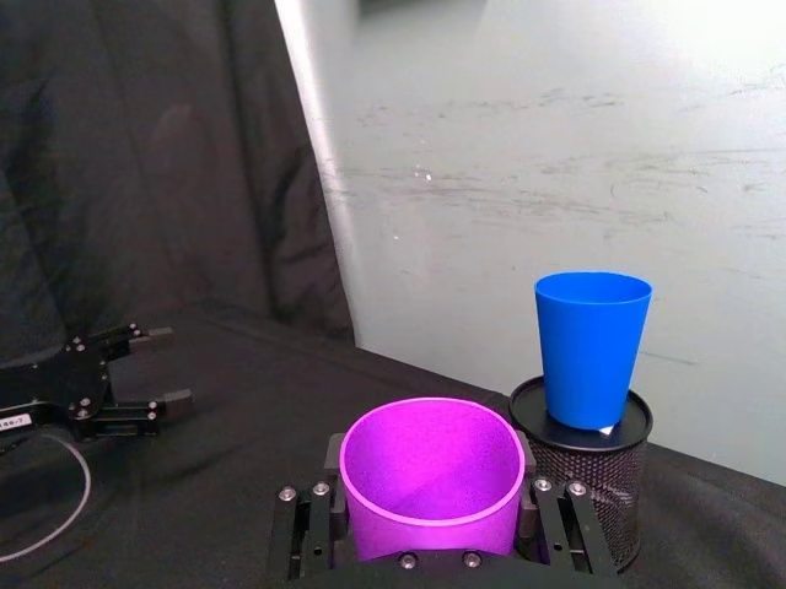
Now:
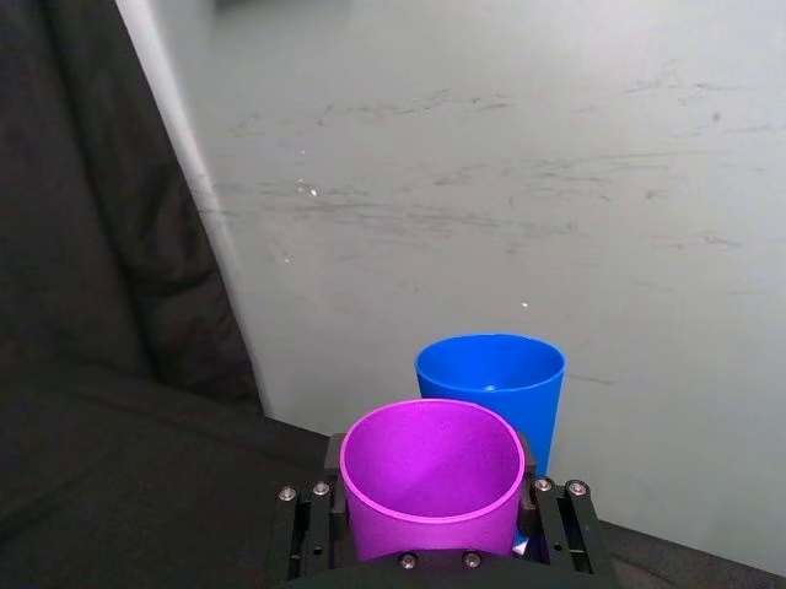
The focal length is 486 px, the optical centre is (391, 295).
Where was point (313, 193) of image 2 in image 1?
[428, 177]
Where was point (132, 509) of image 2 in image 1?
[285, 406]
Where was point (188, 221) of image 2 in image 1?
[314, 198]
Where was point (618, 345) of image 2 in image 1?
[704, 327]
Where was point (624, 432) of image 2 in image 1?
[704, 412]
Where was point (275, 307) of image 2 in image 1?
[381, 279]
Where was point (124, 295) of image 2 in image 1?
[259, 256]
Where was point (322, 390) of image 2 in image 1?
[415, 358]
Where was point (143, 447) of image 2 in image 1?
[286, 367]
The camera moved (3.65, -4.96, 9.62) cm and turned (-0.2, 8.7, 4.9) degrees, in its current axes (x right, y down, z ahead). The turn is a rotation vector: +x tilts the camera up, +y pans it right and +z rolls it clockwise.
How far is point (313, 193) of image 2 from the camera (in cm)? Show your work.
Same point in image 1: (428, 177)
Lens distortion: small
Corrected for the turn = (428, 177) rotated by (0.2, -8.7, -4.9) degrees = (344, 175)
Parallax in x = 344 - 313 = 31 px
Pixels from centre = 344 - 391 = -47 px
Depth = (focal length × move right - pixels from centre × move ahead) / parallax = (486 × 3.65 - (-47) × 9.62) / 31 = (1773.9 - (-452.14)) / 31 = 2226.04 / 31 = 71.8 cm
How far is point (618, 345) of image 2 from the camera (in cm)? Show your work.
Same point in image 1: (704, 327)
Lens distortion: small
Corrected for the turn = (704, 327) rotated by (0.2, -8.7, -4.9) degrees = (610, 301)
Parallax in y = 301 - 345 = -44 px
Pixels from centre = 301 - 295 = 6 px
Depth = (focal length × move down - pixels from centre × move ahead) / parallax = (486 × (-4.96) - 6 × 9.62) / (-44) = (-2410.56 - 57.72) / (-44) = -2468.28 / (-44) = 56.1 cm
